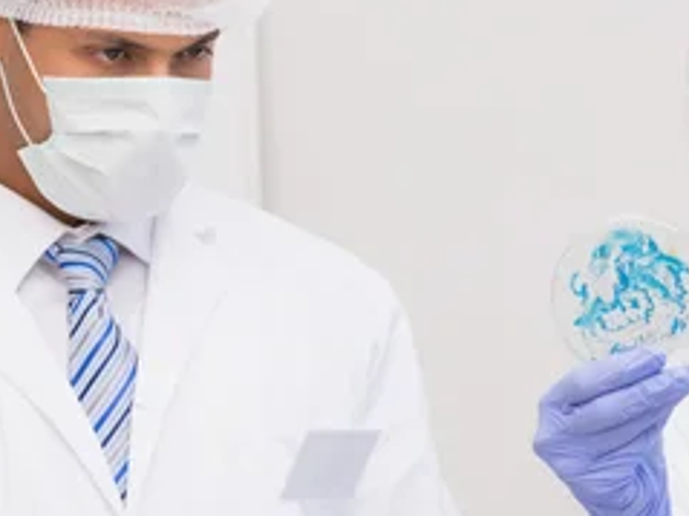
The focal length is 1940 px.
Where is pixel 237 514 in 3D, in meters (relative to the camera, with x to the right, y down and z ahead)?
(-0.10, 0.23, 1.76)

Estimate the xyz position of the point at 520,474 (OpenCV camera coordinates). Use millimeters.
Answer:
(242, 299, 2665)

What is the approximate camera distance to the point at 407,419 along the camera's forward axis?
188cm

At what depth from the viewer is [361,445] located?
1.73m

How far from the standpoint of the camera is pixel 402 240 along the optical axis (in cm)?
269

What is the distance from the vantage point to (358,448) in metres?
1.73

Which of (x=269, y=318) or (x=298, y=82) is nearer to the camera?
(x=269, y=318)

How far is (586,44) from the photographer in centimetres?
266

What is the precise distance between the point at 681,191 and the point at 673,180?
0.02 meters

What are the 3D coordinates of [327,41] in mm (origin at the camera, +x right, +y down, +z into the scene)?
(-22, -297, 2701)

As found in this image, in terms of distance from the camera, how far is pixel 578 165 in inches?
104

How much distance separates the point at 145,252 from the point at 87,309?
95mm

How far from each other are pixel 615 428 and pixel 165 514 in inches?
20.2

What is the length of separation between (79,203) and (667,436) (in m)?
0.58

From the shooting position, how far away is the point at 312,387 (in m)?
1.84

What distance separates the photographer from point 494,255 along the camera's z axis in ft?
8.76

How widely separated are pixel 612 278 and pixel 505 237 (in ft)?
3.82

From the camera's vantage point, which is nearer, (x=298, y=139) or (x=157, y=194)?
(x=157, y=194)

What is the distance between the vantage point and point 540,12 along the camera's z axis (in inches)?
105

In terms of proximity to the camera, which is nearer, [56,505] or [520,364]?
[56,505]

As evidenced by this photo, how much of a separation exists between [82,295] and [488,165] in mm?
957
